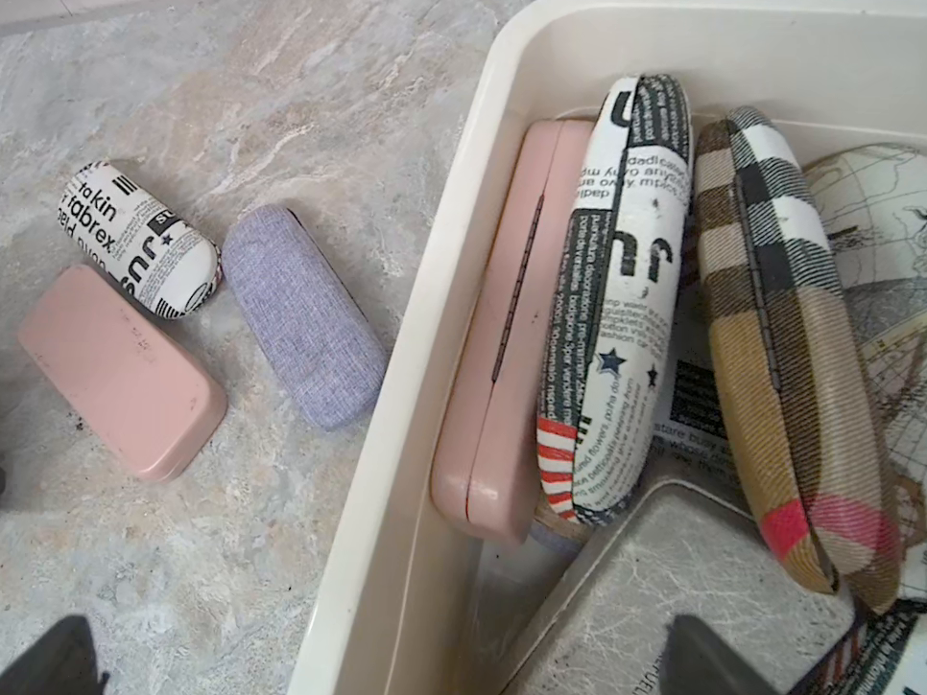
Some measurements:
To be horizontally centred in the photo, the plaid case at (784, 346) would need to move left.
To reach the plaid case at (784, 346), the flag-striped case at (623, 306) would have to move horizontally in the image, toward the right.
